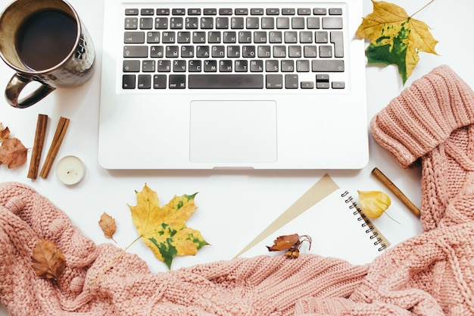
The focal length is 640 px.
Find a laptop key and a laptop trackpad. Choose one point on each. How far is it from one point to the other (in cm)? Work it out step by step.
Laptop key: at (226, 81), depth ≈ 78.7 cm
Laptop trackpad: at (233, 131), depth ≈ 78.7 cm
Gap across the image ≈ 6.2 cm
Depth gap = 78.7 - 78.7 = 0.0 cm
Total distance = √(gap across the image² + depth gap²) = √(6.2² + 0.0²) = 6.2 cm
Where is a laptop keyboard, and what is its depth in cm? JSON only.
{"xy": [234, 48], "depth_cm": 78.9}
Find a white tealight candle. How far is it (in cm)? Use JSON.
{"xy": [70, 170], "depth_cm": 80.2}
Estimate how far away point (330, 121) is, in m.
0.79
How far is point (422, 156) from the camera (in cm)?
79.1
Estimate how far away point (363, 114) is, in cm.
78.9
